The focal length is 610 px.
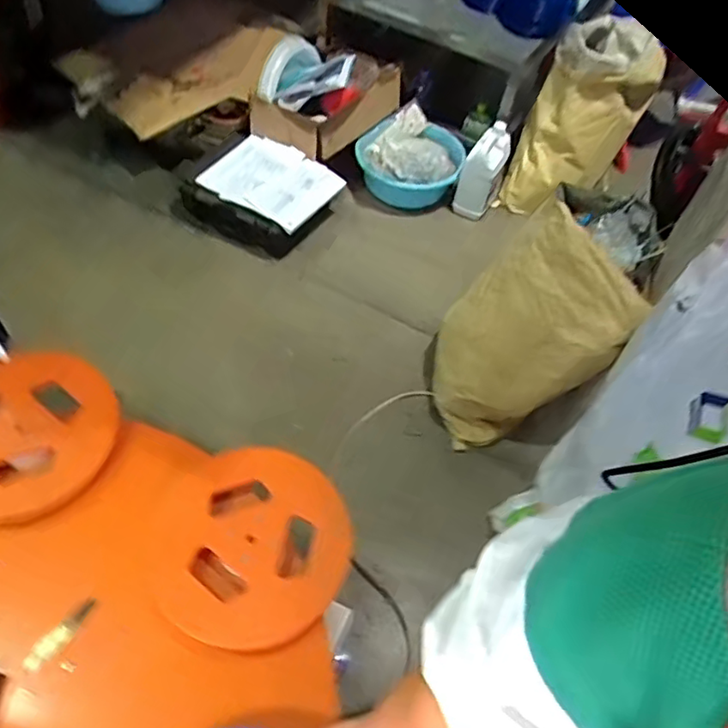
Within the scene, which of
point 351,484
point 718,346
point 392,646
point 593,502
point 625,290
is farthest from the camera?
point 351,484

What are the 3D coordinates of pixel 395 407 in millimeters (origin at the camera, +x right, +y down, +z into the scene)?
(82, 113, 1601)

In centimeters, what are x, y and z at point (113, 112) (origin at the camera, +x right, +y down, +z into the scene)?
(-75.5, -75.7, 185.0)

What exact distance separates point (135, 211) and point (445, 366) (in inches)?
44.90

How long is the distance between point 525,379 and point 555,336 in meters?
0.167

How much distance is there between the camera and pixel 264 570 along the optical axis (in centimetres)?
82.2

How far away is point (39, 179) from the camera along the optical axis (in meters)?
1.956

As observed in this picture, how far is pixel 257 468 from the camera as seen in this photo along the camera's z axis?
0.900 metres

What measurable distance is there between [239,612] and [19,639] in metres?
0.276

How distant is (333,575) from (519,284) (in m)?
0.679

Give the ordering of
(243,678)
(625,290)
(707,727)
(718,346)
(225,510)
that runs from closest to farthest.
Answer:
(707,727)
(243,678)
(225,510)
(718,346)
(625,290)

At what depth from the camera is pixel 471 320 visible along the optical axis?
4.568ft

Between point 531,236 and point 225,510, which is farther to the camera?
point 531,236

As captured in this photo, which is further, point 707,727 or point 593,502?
point 593,502

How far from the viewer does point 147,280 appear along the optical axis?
2.114 m

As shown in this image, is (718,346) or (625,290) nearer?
(718,346)

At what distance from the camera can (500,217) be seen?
2.058 m

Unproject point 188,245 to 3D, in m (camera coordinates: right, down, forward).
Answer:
(-0.560, -0.379, 1.958)

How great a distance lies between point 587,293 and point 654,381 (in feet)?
0.685

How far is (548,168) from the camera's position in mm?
1926

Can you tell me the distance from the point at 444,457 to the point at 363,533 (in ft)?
0.932

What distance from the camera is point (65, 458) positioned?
876 millimetres

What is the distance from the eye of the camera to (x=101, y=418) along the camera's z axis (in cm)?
90.0
